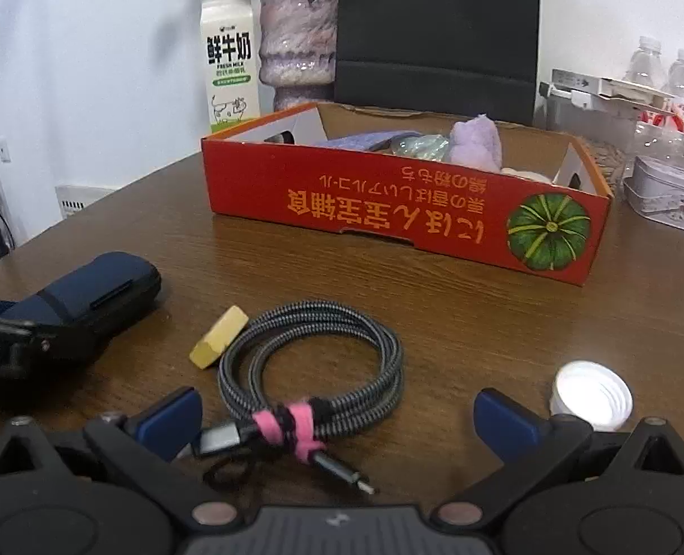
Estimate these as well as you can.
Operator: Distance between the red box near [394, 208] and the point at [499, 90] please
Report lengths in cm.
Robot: about 25.4 cm
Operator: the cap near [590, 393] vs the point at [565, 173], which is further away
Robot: the point at [565, 173]
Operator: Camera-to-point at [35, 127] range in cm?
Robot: about 97.0 cm
